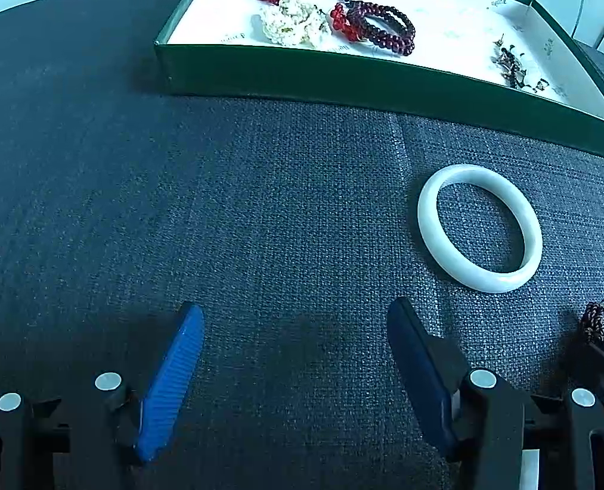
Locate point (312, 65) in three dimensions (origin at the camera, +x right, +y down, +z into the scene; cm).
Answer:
(0.6, -9.2, 17.1)

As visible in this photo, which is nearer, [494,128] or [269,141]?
[269,141]

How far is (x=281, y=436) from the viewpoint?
11.8 centimetres

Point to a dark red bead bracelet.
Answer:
[381,26]

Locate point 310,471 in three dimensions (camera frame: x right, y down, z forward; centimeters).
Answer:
(0.3, 8.1, 11.3)

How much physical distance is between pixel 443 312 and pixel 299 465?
84 mm

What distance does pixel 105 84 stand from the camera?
7.69 inches

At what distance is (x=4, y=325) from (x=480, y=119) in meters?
0.279

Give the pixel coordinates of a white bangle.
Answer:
[495, 283]

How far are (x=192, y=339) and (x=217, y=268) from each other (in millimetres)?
43

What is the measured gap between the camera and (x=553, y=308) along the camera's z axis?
0.487 ft

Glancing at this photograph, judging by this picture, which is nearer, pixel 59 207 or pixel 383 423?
pixel 383 423

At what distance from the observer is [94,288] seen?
0.136 metres

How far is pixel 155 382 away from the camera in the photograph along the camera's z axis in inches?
3.05

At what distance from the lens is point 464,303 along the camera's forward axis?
0.147 metres

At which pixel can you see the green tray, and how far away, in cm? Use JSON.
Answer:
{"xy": [351, 86], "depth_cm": 18.2}

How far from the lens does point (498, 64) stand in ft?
0.795

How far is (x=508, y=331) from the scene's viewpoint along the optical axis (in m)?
0.142

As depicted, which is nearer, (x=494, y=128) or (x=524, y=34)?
(x=494, y=128)

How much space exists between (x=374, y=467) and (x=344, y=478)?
0.011 meters
